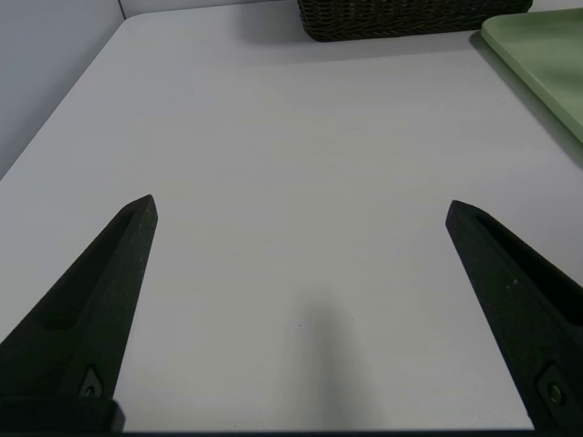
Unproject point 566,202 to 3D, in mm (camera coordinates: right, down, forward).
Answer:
(165, -10, 243)

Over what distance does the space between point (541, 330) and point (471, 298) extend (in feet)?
0.411

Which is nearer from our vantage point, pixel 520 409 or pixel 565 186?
pixel 520 409

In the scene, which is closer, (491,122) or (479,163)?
(479,163)

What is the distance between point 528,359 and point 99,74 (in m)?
0.468

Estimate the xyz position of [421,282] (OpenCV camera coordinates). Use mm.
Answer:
(68, 33, 208)

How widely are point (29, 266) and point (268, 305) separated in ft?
0.500

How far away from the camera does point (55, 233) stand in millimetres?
251

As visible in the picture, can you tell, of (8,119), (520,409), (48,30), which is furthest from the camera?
(48,30)

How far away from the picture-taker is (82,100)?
0.381 m

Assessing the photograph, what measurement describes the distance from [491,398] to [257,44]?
1.353 feet

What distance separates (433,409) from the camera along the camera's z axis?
0.538 feet

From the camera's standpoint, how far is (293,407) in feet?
0.548

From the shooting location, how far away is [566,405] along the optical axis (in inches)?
2.99

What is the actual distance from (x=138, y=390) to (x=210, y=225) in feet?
0.344

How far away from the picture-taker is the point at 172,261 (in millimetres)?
228

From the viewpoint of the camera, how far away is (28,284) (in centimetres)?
22.1

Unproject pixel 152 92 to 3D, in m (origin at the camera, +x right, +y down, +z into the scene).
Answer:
(-0.137, -0.124, 0.381)

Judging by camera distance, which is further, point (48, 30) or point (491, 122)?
point (48, 30)

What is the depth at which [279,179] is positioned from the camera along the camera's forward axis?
0.275m

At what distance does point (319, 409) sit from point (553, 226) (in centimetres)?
17.0

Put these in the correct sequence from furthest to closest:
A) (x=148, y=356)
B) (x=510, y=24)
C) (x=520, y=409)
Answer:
(x=510, y=24)
(x=148, y=356)
(x=520, y=409)

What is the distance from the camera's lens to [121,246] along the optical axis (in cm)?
9.3
